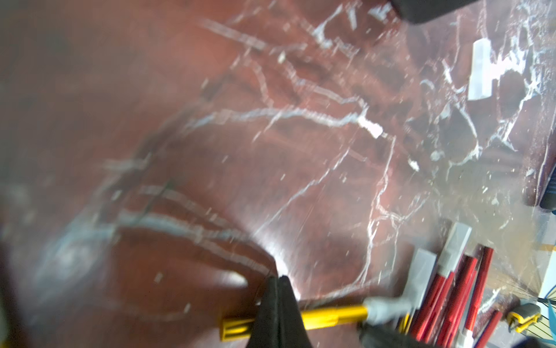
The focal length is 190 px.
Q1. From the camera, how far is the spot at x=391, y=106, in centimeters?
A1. 11.8 centimeters

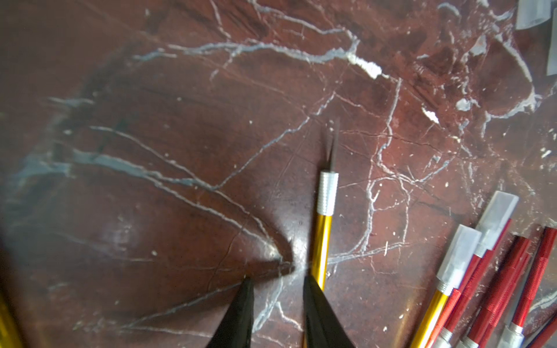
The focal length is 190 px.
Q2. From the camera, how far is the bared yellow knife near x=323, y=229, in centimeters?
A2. 10.1 centimeters

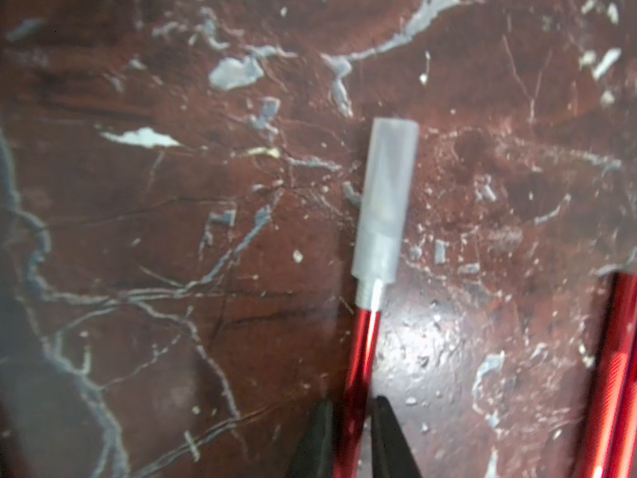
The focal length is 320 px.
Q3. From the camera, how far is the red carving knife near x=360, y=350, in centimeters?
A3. 9.2 centimeters

